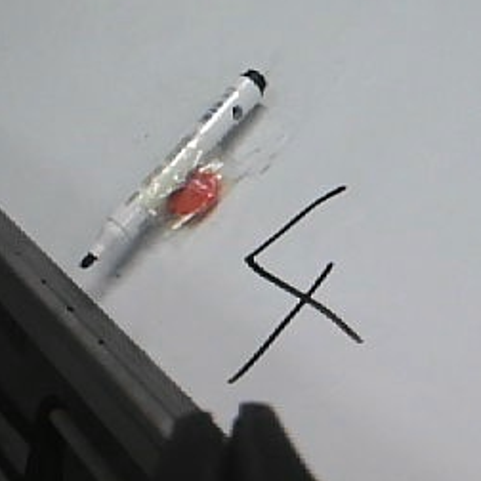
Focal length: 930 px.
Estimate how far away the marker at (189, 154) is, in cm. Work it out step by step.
Physical size ≈ 12.9 cm
Endpoints: (85, 267), (262, 77)
Apparent size = √((262 − 85)² + (267 − 77)²) = 260 px
Depth = focal length × physical size / apparent size = 930 × 12.9 / 260 = 46.1 cm
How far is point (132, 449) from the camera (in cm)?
40.0
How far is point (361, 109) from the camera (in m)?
0.439
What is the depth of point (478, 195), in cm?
37.7
